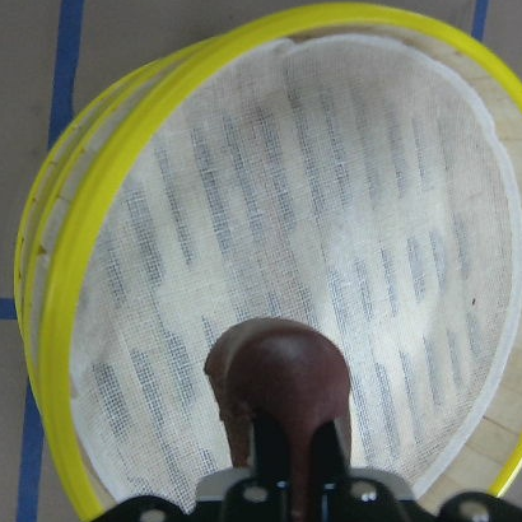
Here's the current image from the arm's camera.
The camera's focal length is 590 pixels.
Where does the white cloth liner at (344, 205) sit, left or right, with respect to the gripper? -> Right for the white cloth liner at (344, 205).
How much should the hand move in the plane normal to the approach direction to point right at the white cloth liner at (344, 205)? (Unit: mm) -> You'd move 30mm right and 59mm up.
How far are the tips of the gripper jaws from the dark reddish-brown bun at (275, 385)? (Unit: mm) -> It measures 30mm.
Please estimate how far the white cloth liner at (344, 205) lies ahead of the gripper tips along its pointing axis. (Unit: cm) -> Still 9.7cm.
